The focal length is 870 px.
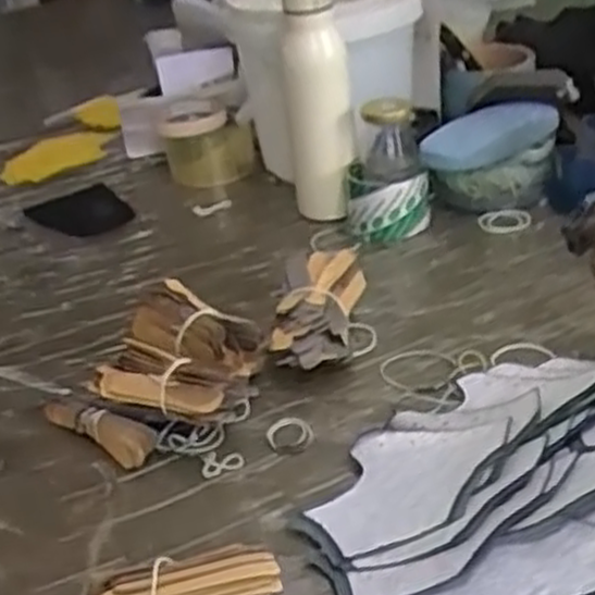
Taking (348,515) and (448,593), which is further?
(348,515)

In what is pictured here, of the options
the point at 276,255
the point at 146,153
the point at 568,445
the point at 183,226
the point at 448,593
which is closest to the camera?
the point at 448,593

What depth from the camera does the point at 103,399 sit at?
61.9 centimetres

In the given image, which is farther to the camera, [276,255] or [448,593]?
[276,255]

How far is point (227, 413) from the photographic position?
0.616 metres

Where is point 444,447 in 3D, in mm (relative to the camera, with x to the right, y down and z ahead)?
(93, 95, 547)

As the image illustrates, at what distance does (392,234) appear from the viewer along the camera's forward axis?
2.748 feet

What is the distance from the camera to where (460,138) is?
2.758ft

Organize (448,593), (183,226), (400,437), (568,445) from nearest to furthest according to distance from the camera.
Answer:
(448,593), (568,445), (400,437), (183,226)

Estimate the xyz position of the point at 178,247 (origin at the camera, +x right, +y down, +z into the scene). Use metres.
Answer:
(-0.121, -0.051, 0.888)

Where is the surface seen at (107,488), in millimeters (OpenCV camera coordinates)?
(-126, 127, 575)

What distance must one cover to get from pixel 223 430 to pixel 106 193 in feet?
1.576

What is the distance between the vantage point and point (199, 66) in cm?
116.0

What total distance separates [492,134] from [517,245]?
10.9cm

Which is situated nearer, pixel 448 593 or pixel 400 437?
pixel 448 593

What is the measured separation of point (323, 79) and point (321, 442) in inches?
17.24

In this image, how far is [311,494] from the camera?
547mm

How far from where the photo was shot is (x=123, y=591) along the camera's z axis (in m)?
0.481

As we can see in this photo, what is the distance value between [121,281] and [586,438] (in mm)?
475

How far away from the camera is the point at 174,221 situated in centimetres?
93.8

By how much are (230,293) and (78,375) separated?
17.5 centimetres

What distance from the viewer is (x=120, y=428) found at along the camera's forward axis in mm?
601

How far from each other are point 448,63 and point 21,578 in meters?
0.676
